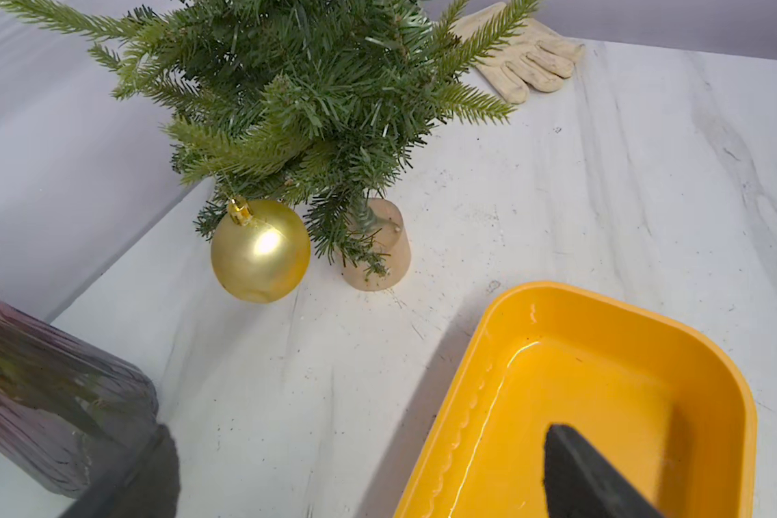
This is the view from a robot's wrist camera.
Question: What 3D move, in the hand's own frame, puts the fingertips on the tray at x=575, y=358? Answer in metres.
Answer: The hand-frame displacement from the fingertips to the tray at x=575, y=358 is 0.169 metres to the right, 0.193 metres down and 0.213 metres forward.

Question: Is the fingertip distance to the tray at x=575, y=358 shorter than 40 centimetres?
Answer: yes

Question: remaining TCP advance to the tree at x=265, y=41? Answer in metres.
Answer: The along-axis distance from the fingertips to the tree at x=265, y=41 works out to 0.232 metres.

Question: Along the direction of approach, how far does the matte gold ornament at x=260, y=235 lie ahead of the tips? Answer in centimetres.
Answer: In the gripper's forward direction, the gap from the tips to the matte gold ornament at x=260, y=235 measures 15.4 centimetres.

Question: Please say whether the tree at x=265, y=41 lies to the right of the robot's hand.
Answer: no

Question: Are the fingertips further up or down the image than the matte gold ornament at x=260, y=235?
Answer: The fingertips are further down in the image.

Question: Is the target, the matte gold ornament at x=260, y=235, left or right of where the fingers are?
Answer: To grasp the matte gold ornament at x=260, y=235, the jaws have to slide left.

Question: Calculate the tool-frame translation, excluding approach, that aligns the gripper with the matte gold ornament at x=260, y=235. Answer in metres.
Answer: To line the gripper up with the matte gold ornament at x=260, y=235 in its own frame, it should move 0.058 metres to the left and 0.047 metres down.

